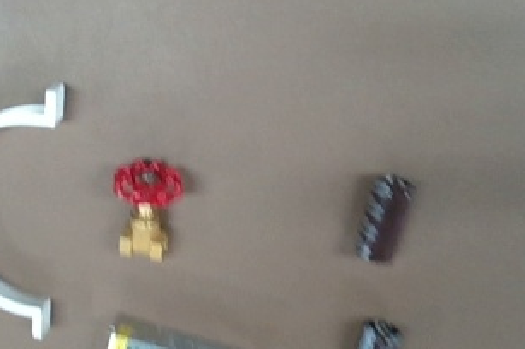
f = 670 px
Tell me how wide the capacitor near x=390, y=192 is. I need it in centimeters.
It's about 3.0 cm across.

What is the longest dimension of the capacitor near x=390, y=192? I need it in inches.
I'd put the capacitor near x=390, y=192 at 2.6 in.

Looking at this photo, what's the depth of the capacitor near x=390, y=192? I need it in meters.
Its depth is about 0.485 m.

